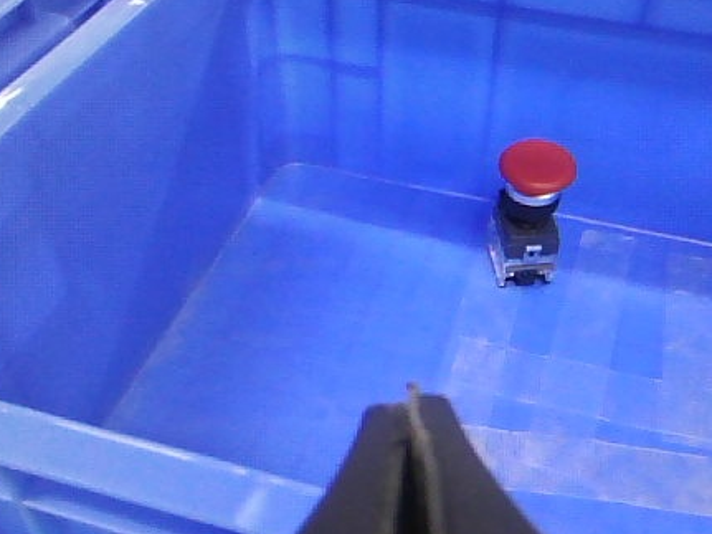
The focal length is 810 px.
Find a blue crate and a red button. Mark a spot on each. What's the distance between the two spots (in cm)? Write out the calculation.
Blue crate: at (197, 245), depth ≈ 41.0 cm
Red button: at (539, 167), depth ≈ 37.9 cm
Offset across the image ≈ 17.2 cm
Depth offset = 41.0 - 37.9 = 3.1 cm
Total distance = √(offset across the image² + depth offset²) = √(17.2² + 3.1²) = 17.5 cm
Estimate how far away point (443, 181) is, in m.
0.464
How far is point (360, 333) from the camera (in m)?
0.397
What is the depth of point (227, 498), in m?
0.171
